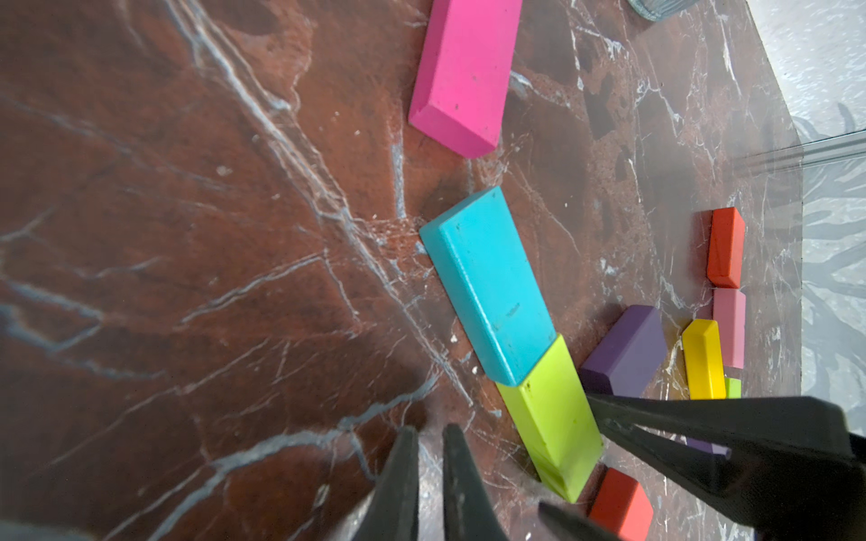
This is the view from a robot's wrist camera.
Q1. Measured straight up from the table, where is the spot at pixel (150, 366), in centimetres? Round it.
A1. 0 cm

